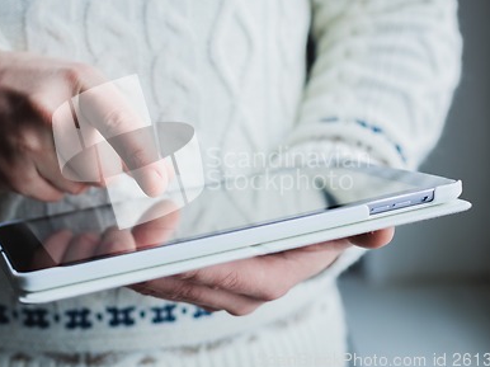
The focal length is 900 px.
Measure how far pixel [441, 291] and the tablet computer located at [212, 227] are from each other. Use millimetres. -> Just about 247 mm.
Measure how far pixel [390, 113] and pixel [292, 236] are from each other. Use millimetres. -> Just about 182 mm.
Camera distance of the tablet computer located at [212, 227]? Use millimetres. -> Roughly 466 mm from the viewpoint.
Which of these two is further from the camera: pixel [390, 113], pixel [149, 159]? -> pixel [390, 113]
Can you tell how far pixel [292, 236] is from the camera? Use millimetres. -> About 439 mm.
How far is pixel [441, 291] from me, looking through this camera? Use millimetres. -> About 642 mm from the camera.
